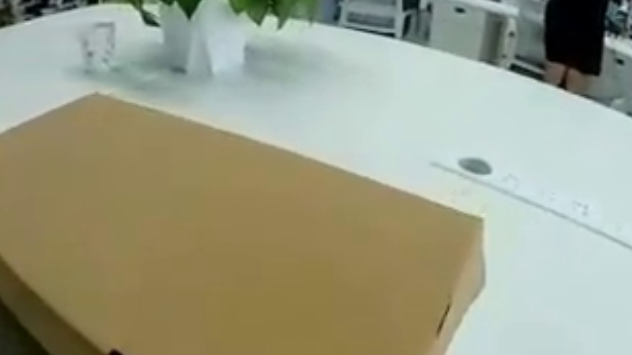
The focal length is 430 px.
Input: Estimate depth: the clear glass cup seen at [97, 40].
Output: 27.0 in
